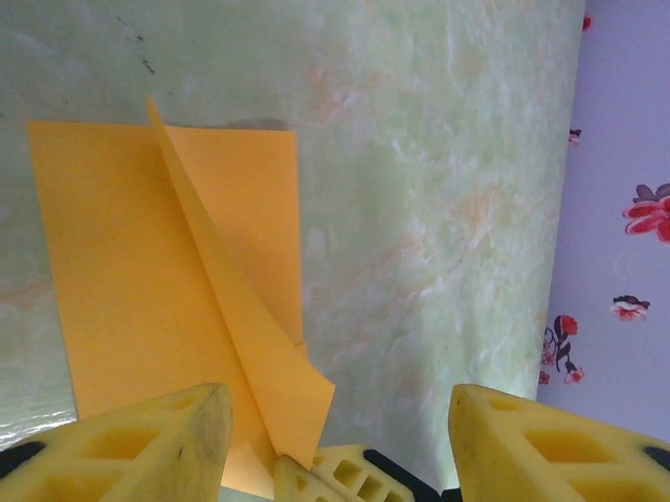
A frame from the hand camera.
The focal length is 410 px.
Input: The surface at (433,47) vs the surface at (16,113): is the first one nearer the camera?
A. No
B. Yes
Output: A.
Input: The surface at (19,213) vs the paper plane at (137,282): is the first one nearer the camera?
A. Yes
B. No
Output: A.
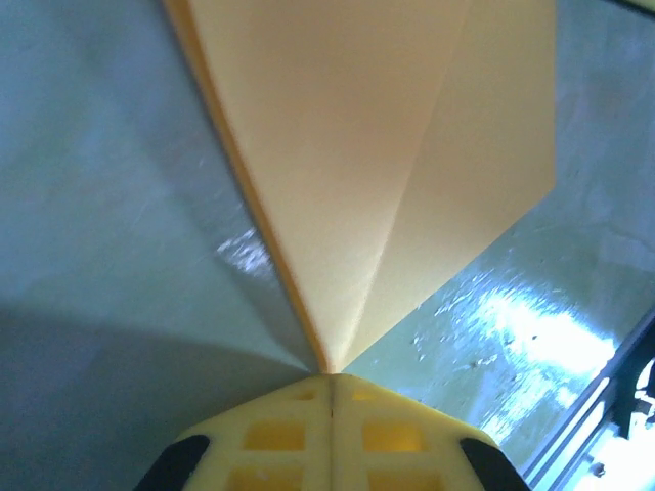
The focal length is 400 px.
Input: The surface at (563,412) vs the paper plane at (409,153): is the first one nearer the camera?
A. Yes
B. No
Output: B.
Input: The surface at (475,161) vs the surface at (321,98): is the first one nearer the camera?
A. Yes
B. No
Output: B.
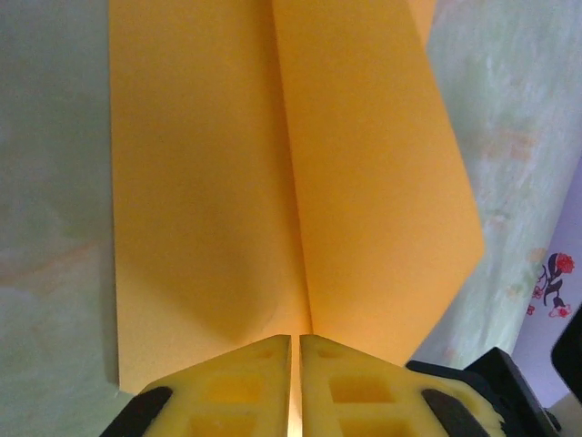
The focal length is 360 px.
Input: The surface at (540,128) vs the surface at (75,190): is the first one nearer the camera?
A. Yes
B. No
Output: B.
